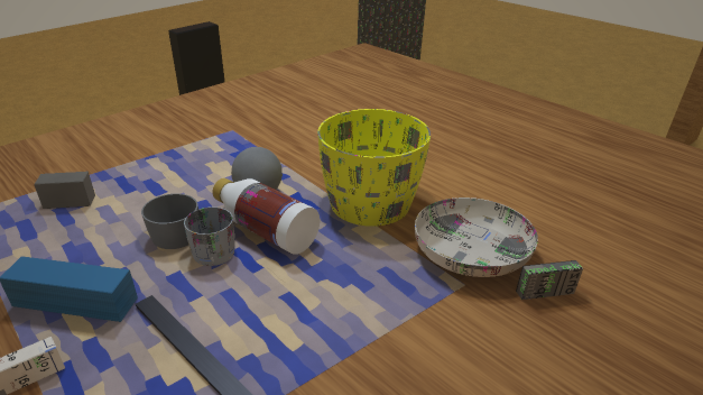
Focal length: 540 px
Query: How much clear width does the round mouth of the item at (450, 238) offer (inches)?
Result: 5.1 inches
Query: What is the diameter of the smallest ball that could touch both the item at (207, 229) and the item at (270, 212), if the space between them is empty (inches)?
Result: 0.6 inches
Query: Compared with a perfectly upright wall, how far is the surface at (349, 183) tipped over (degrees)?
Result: 8°
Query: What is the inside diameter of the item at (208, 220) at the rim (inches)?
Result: 2.0 inches
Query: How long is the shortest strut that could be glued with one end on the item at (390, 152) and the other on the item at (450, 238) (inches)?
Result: 1.0 inches
